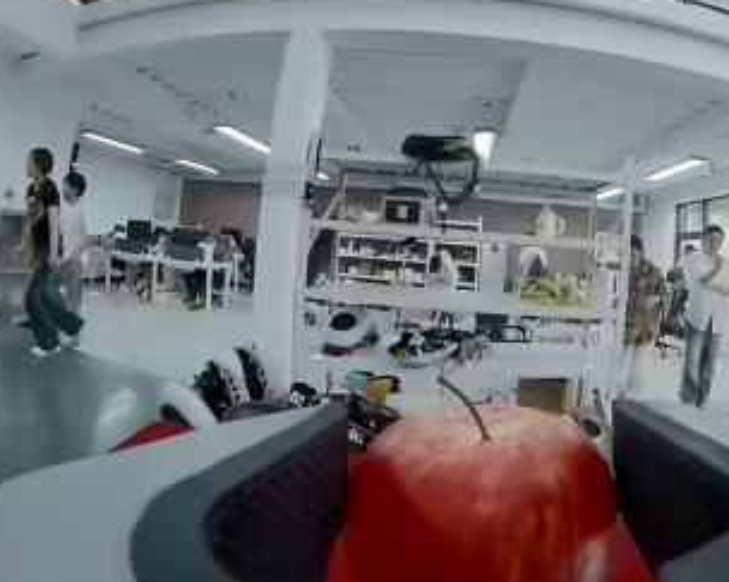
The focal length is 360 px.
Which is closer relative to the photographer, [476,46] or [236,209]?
[476,46]

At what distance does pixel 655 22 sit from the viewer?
137.0cm

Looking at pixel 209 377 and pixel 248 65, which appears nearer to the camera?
pixel 209 377

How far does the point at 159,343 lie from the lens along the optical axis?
395.2cm

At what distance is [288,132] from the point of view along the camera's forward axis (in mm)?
2104

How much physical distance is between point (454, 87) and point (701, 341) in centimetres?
320.9

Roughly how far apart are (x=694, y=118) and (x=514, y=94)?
1.971 meters

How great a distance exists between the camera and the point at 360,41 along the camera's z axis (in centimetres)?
206.2

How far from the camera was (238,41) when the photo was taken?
7.525ft

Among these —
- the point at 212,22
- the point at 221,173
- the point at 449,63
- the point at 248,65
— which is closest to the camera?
the point at 212,22

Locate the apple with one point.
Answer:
[485, 530]

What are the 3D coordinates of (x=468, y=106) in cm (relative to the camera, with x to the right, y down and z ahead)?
(102.6, -196.1, 339.8)

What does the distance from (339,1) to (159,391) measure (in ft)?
7.812

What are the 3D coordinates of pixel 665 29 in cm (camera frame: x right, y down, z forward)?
(182.5, -167.2, 138.0)

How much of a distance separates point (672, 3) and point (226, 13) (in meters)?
3.064

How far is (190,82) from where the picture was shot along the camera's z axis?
3.622m

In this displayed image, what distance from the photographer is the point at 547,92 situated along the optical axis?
268.1 centimetres

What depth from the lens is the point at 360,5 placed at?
74.41 inches
